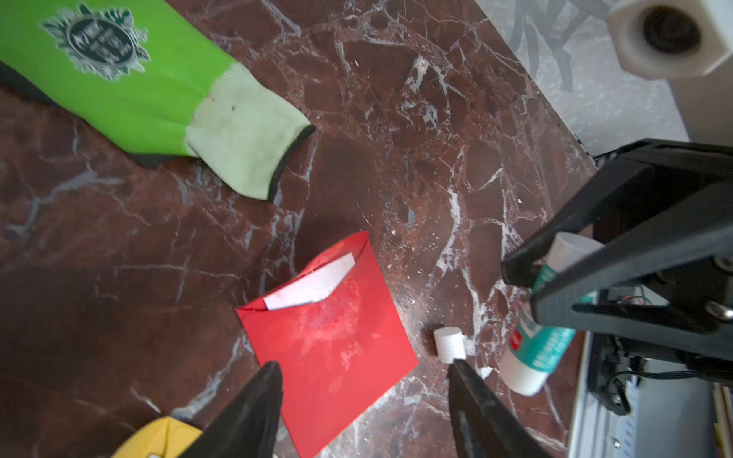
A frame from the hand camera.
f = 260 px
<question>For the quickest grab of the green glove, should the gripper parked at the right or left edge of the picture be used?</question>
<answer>Left</answer>
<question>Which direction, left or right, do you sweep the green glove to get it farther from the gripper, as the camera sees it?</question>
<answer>Left</answer>
